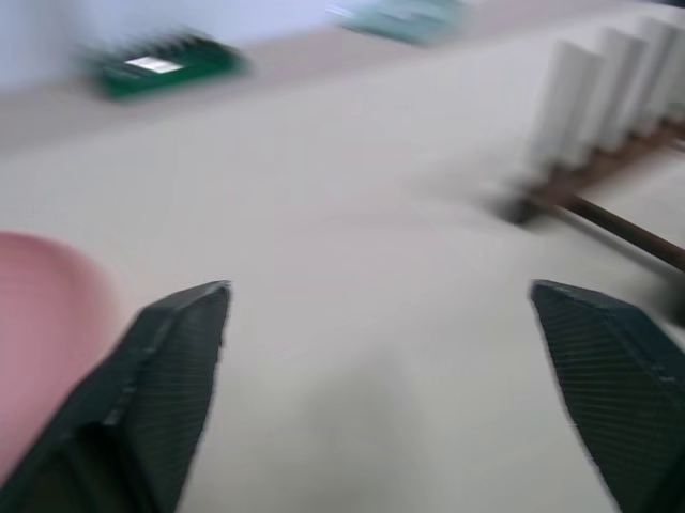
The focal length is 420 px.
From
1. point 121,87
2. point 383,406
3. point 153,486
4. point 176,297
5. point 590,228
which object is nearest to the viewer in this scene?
point 153,486

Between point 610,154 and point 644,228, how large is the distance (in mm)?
60

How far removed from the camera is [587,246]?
23.9 centimetres

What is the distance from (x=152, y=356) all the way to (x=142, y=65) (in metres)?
0.52

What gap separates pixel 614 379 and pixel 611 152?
26.8 cm

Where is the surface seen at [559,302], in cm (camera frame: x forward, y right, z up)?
(9.0, 4.6, -1.0)

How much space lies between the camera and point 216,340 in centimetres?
9.2

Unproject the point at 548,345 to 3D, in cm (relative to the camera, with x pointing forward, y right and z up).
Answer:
(9.5, 4.6, -2.0)

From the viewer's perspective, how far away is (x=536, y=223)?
0.838ft

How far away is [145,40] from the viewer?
52.9 centimetres

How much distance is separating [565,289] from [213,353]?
77 millimetres

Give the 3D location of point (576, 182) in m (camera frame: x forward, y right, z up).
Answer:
(0.261, 0.145, 0.048)

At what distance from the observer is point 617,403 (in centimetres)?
7.0

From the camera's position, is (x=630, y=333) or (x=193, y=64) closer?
(x=630, y=333)

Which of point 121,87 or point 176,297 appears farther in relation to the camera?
point 121,87

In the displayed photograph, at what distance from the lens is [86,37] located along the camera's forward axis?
489 mm

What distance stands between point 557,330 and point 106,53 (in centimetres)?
59.3

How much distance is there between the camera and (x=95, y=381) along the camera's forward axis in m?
0.06

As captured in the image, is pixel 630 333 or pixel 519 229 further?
pixel 519 229

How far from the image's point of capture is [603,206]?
26.6 cm

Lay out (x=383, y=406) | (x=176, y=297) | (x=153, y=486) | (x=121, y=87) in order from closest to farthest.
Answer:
(x=153, y=486), (x=176, y=297), (x=383, y=406), (x=121, y=87)

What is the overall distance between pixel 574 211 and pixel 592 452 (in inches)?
8.19

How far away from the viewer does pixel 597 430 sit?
7.6 cm
